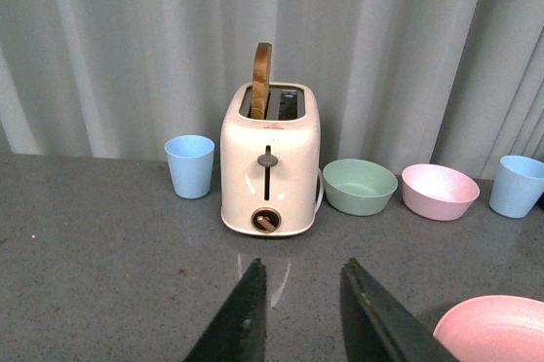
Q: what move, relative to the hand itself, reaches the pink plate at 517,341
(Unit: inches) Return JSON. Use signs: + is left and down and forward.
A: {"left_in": -10.1, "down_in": 10.7, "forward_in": 7.7}
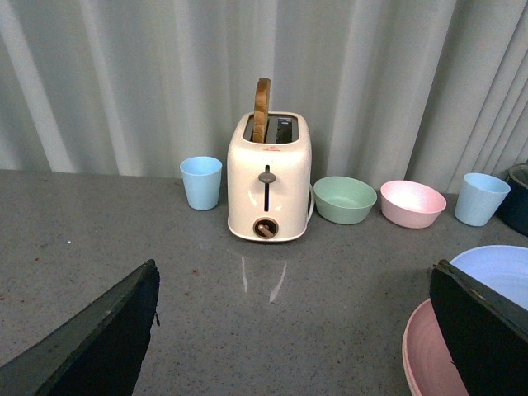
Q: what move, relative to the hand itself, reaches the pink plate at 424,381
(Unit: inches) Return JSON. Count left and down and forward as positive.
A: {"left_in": -6.3, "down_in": 10.3, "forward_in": 4.9}
